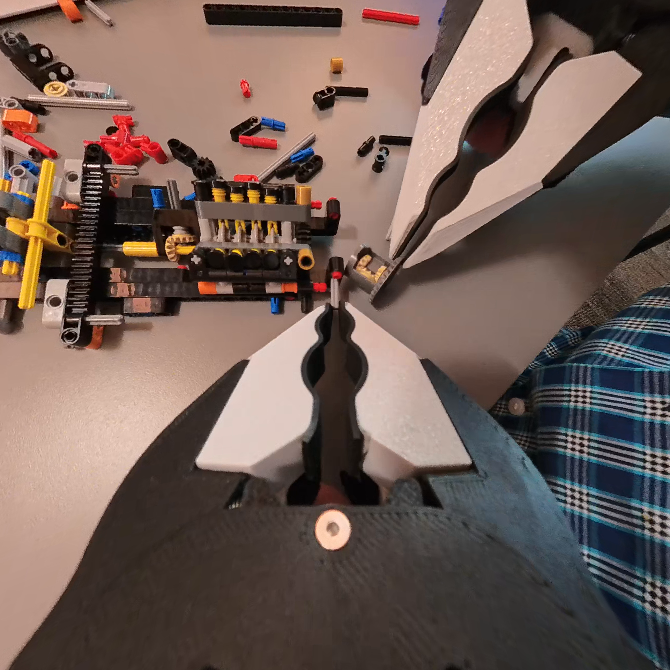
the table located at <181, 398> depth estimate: 0.14 m
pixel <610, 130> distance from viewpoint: 0.10 m
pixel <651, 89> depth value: 0.10 m
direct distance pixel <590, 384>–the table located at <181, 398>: 0.18 m
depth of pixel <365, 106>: 0.20 m
